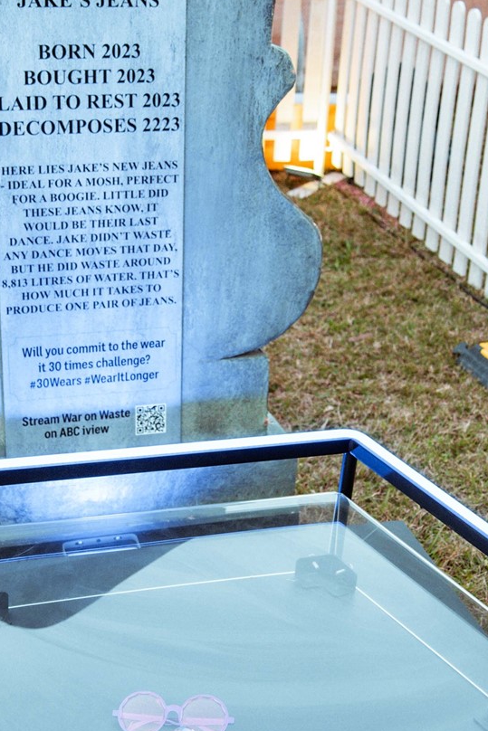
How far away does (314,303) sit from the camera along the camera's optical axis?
581 cm

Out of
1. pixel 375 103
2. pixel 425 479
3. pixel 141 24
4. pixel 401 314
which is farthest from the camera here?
pixel 375 103

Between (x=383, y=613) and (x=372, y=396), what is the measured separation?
224 centimetres

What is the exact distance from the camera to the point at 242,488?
377 cm

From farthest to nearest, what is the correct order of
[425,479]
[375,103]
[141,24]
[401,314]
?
[375,103], [401,314], [141,24], [425,479]

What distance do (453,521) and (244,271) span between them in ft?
4.13

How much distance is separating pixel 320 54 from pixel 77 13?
12.9 ft

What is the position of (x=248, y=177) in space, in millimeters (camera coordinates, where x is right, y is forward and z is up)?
(13, 3577, 516)

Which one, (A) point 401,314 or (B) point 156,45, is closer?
(B) point 156,45

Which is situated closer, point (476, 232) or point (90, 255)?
point (90, 255)

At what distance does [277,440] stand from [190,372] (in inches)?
29.9

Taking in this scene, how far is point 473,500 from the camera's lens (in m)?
4.22

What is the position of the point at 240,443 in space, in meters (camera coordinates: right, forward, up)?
(-0.01, 3.02, -0.19)

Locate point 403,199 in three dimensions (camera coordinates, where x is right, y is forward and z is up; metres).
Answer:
(0.82, 6.62, 0.85)

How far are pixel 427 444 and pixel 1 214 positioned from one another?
75.5 inches

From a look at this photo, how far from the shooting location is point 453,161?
20.0ft

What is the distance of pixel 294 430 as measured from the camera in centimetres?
464

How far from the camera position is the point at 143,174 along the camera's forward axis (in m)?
3.47

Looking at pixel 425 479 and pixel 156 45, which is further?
pixel 156 45

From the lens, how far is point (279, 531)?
3.07 meters

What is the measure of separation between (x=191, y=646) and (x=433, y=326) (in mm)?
3235

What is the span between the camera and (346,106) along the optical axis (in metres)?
7.19

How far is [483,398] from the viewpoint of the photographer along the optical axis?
502 cm
